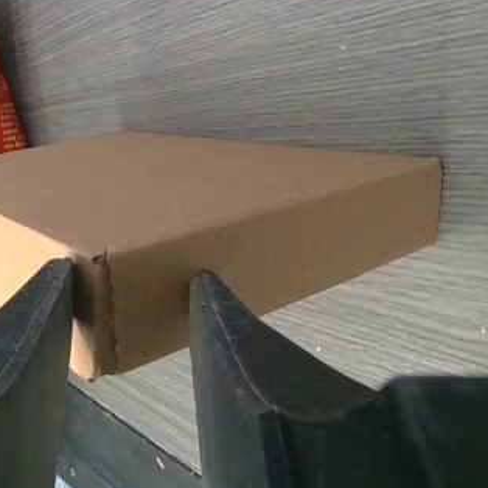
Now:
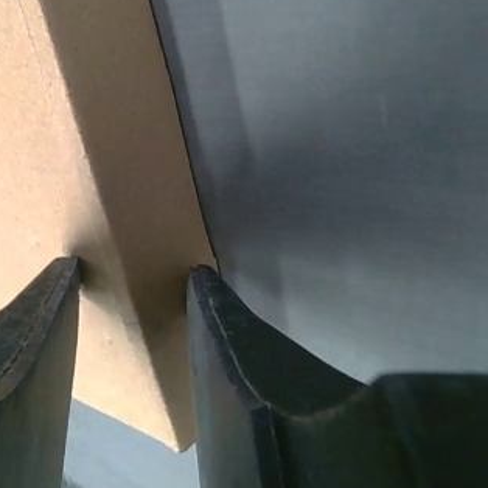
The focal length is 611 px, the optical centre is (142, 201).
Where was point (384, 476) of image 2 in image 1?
on the gripper
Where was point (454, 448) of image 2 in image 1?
on the gripper
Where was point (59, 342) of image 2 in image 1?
on the gripper
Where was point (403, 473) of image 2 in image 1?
on the gripper
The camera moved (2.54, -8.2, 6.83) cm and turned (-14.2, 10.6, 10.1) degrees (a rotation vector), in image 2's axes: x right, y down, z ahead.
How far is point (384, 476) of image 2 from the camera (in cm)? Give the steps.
In image 1: it moves with the camera, so can't triangulate
Depth by eye ≈ 3.6 cm
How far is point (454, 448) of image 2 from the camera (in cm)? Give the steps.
In image 1: it moves with the camera, so can't triangulate
Depth by eye ≈ 3.2 cm
